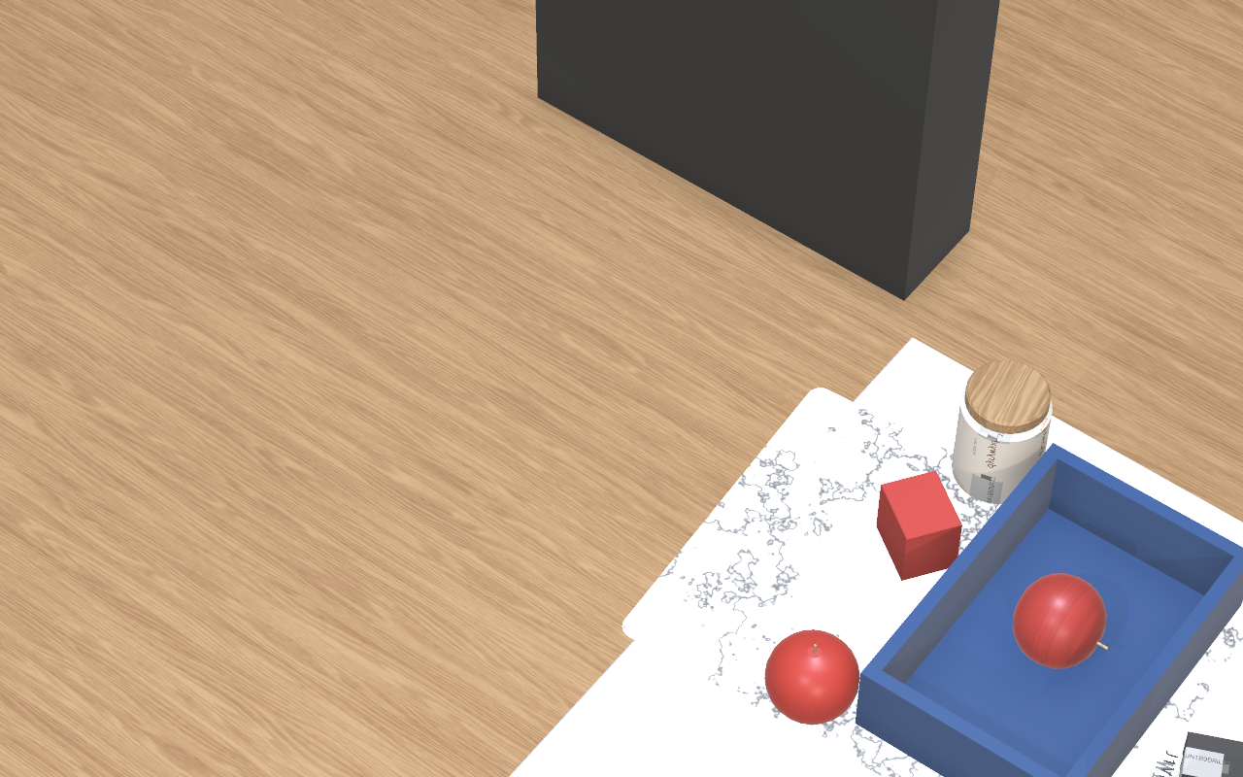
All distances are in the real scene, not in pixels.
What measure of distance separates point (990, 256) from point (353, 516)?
907mm

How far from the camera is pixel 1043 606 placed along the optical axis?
2697mm

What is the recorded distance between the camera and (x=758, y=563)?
9.250ft

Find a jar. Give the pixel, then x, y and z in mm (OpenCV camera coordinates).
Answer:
[1000, 428], at (326, 35, 2778)

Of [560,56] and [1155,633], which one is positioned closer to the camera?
[1155,633]

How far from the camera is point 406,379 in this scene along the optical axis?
406.2 centimetres

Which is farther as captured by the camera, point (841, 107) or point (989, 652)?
point (841, 107)

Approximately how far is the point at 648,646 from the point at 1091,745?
15.46 inches

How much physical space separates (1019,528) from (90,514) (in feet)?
4.905

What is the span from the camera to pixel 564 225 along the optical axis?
4226 mm

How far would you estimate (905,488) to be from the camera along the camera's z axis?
2795mm

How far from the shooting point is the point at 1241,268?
4.186 meters

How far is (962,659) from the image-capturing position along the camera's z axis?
275.3 cm

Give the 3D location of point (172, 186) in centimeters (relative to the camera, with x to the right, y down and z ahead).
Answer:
(-59.2, -26.6, 426.6)

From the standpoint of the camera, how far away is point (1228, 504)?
3.944 metres

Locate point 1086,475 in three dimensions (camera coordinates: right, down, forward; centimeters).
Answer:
(40.1, 7.5, 279.0)

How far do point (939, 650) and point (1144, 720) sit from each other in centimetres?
18.6

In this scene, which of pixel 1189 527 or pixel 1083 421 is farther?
pixel 1083 421
